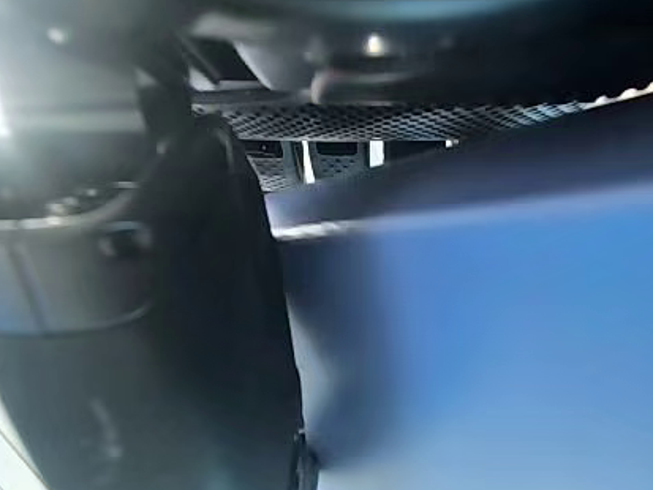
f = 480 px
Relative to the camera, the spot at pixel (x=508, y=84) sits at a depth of 59 mm.
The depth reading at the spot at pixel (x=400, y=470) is 77 mm.
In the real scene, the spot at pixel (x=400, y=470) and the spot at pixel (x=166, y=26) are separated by 70 mm, point to point.
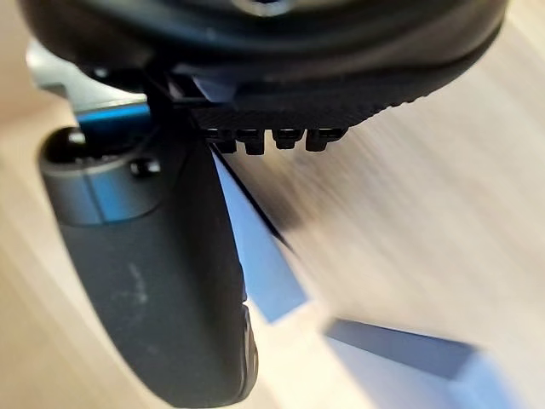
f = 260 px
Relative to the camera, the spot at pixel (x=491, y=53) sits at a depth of 104 mm.
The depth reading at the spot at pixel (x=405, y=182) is 161 mm.
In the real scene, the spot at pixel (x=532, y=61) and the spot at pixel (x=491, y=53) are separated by 15 mm, point to point.
